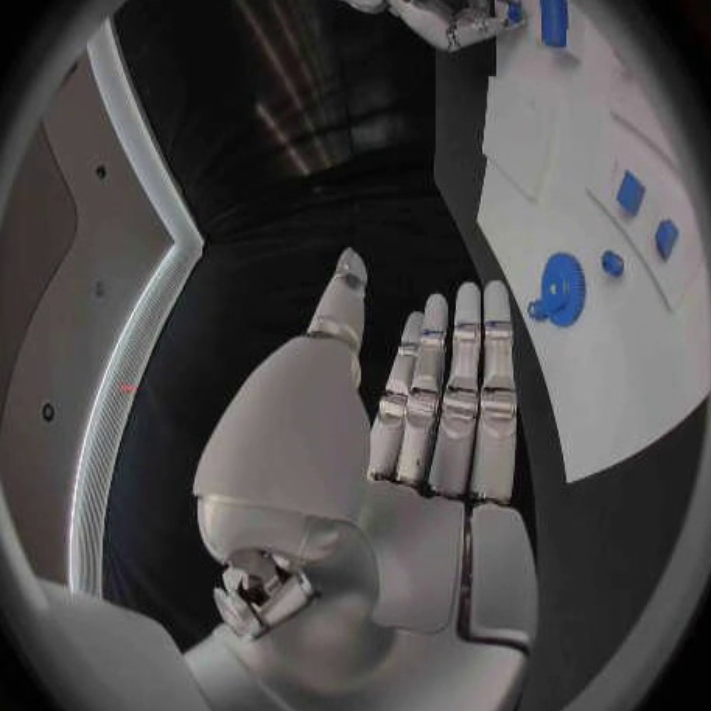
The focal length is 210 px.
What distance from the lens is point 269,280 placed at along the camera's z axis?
1.089 m

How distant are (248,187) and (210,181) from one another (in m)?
0.318

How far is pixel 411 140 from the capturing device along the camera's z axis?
0.934m

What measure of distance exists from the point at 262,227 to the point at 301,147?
0.596 metres

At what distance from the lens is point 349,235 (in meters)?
1.114

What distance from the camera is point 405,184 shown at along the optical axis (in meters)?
1.151

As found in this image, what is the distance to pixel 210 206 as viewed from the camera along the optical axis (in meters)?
1.292

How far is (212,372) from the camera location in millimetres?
899

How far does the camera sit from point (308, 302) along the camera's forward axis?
0.952m

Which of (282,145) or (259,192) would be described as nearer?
(282,145)

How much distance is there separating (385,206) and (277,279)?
751 mm

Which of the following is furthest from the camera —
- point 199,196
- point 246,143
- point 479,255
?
point 199,196

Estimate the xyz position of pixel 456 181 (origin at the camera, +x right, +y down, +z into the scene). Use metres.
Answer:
(0.230, -0.313, 0.376)

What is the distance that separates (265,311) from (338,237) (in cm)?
53.4

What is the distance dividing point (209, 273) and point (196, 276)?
0.179m

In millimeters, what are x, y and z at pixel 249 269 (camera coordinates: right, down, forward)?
(-678, -443, 1194)

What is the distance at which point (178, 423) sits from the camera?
2.634ft

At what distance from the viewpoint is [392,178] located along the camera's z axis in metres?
1.142

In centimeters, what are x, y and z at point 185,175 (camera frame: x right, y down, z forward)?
(-127.7, -110.4, 103.7)

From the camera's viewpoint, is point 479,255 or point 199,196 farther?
point 199,196

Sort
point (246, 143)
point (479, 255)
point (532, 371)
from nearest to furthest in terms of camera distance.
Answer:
point (532, 371)
point (479, 255)
point (246, 143)

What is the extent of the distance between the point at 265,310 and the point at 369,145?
3.203 feet

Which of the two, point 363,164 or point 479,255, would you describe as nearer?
point 479,255
